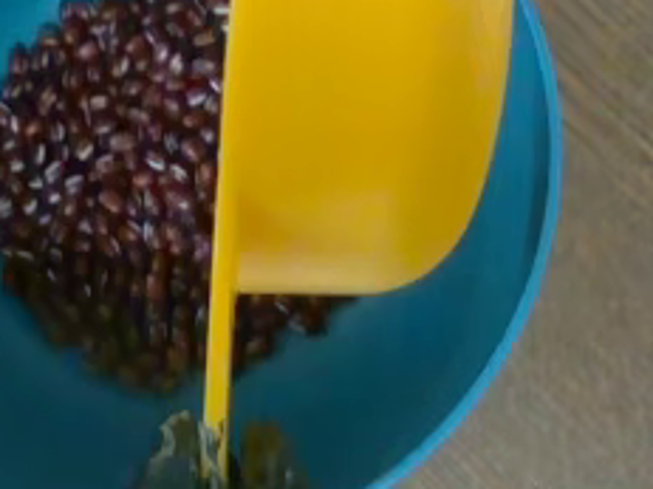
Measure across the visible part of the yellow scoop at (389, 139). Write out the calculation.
Physical size ≈ 2.8 cm
Endpoints: (222, 124), (489, 149)
Size in the image = sqrt((489 - 222)^2 + (149 - 124)^2) = 268 px
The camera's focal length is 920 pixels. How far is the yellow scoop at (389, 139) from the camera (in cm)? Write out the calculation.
Depth = focal length * physical size / size in the image = 920 * 2.8 / 268 = 9.6 cm
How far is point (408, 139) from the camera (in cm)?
9.2
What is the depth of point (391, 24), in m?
0.091
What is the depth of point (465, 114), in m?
0.093
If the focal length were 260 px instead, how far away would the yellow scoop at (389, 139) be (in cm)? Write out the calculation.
Depth = focal length * physical size / size in the image = 260 * 2.8 / 268 = 2.7 cm
